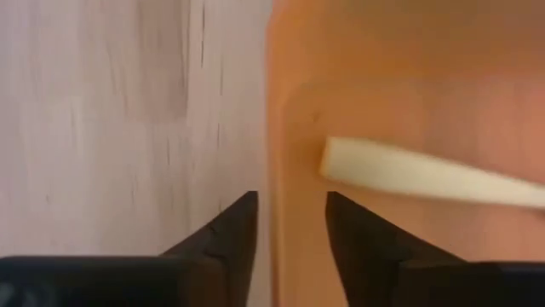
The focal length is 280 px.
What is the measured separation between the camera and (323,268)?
0.409 ft

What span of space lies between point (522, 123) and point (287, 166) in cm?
11.2

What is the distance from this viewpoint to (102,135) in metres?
0.121

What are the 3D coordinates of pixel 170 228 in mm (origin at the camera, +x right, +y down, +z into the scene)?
(-45, 33, 124)

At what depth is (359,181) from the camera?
0.392ft

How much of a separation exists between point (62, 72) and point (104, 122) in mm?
28

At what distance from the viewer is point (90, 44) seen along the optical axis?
12.0cm

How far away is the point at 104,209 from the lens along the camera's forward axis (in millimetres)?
122

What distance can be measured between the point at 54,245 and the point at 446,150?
18.1 cm

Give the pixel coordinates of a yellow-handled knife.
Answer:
(426, 181)

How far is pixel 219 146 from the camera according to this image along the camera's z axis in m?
0.124

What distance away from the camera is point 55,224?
12.1 cm

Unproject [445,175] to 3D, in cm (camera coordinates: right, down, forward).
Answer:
(7.7, 0.9, 11.9)

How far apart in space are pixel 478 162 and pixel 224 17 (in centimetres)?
13.4

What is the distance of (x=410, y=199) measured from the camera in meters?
0.127
